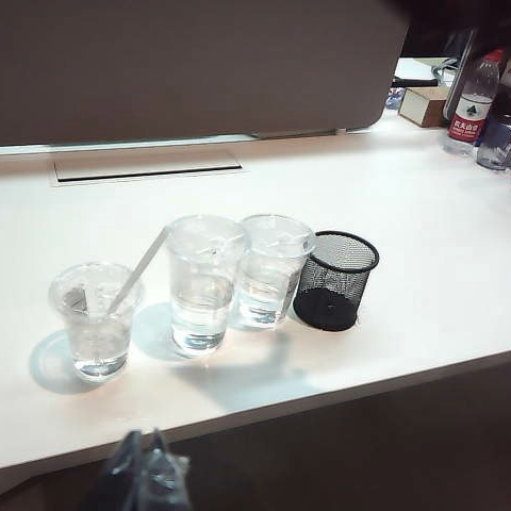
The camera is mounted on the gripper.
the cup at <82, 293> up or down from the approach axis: down
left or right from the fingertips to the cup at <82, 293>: left
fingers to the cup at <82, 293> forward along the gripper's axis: 362 millimetres
